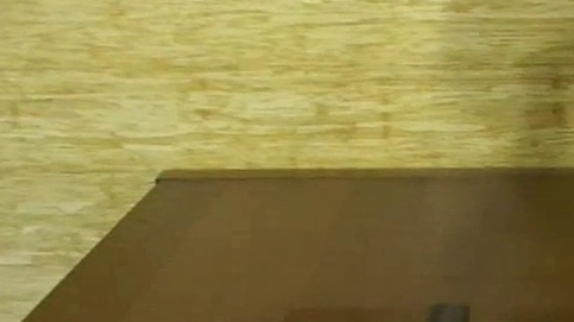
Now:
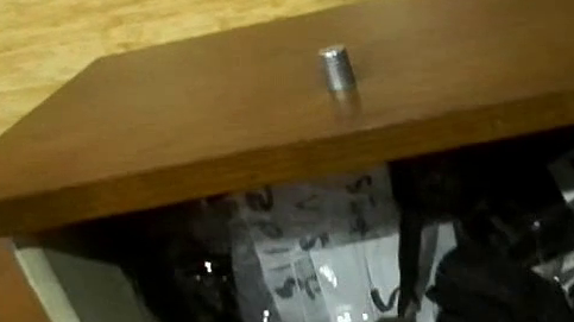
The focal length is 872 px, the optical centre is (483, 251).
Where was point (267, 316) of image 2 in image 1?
out of view
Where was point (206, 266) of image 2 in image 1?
out of view
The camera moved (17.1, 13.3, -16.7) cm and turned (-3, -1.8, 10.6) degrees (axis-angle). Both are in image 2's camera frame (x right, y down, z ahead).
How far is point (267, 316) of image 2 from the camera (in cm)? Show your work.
Same point in image 1: out of view, so can't triangulate
Estimated depth ≈ 46.6 cm
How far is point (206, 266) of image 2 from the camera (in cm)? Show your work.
Same point in image 1: out of view, so can't triangulate
Estimated depth ≈ 45.3 cm
